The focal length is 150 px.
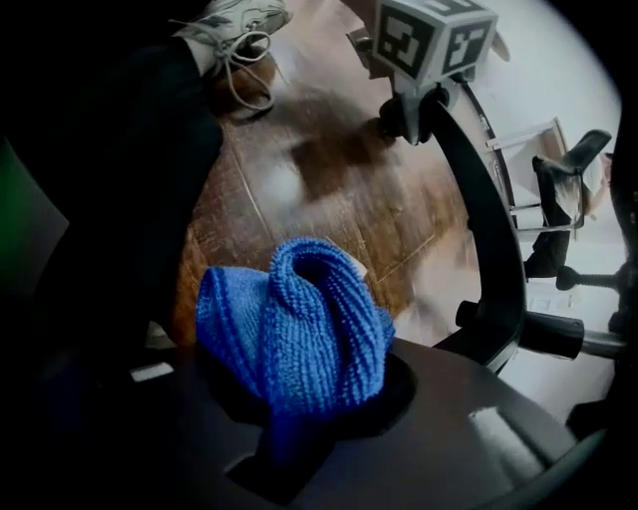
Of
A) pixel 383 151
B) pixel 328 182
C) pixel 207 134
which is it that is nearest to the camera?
pixel 207 134

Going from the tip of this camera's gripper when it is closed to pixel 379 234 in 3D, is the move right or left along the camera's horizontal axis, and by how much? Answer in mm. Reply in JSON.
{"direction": "right", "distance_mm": 90}

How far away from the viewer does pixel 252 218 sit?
0.139 metres

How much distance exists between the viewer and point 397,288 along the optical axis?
8.18 inches

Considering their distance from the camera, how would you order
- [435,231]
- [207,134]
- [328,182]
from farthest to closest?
1. [435,231]
2. [328,182]
3. [207,134]

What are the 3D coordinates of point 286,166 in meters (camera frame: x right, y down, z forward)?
(-0.034, -0.090, 0.149)

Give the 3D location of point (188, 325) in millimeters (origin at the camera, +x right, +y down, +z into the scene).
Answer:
(-131, 77, 115)

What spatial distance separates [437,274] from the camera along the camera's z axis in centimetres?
25.1

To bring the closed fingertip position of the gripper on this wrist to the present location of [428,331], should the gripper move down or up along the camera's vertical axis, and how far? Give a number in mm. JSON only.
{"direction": "down", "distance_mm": 118}

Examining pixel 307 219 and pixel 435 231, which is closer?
pixel 307 219

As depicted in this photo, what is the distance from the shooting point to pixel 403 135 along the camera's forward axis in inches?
6.78

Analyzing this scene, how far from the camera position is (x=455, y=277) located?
28.7 cm

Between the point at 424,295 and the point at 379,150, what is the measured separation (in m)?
0.259

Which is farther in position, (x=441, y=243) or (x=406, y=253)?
(x=441, y=243)

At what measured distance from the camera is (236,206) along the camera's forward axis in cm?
13.3

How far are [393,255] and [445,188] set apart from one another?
0.244m

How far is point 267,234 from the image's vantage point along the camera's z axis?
14.4cm

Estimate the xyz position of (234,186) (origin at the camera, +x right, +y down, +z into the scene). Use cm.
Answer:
(-8.2, -6.3, 13.2)

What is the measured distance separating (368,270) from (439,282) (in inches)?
7.90

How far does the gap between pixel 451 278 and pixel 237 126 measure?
18.67 inches

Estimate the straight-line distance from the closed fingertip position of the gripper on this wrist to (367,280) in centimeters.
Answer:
10.8

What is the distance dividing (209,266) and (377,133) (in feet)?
0.953

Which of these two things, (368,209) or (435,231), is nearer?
(368,209)

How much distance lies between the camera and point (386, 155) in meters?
0.200

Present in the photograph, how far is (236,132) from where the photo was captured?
0.128 m

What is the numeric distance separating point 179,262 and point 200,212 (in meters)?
0.052

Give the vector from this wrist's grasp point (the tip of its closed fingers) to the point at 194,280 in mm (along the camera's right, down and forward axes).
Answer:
(-111, -24, 13)
